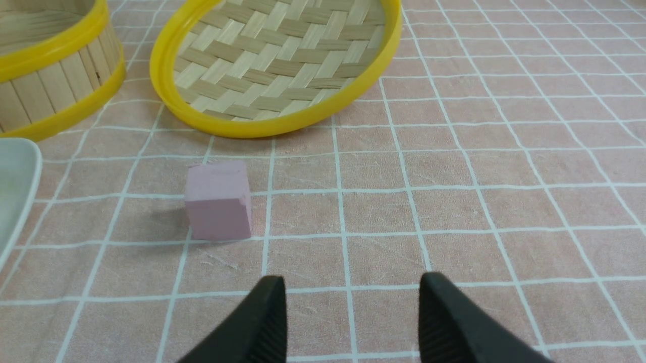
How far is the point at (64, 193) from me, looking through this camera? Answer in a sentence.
The point at (64, 193) lies at roughly 314 millimetres from the camera.
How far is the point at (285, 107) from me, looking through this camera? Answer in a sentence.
The point at (285, 107) lies at roughly 365 millimetres from the camera.
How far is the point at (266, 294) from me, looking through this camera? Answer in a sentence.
The point at (266, 294) lies at roughly 102 millimetres from the camera.
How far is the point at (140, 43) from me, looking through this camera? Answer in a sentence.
The point at (140, 43) lies at roughly 480 millimetres from the camera.
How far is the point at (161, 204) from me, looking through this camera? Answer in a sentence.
The point at (161, 204) lies at roughly 305 millimetres from the camera.
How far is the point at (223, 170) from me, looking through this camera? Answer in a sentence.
The point at (223, 170) lies at roughly 280 millimetres from the camera.
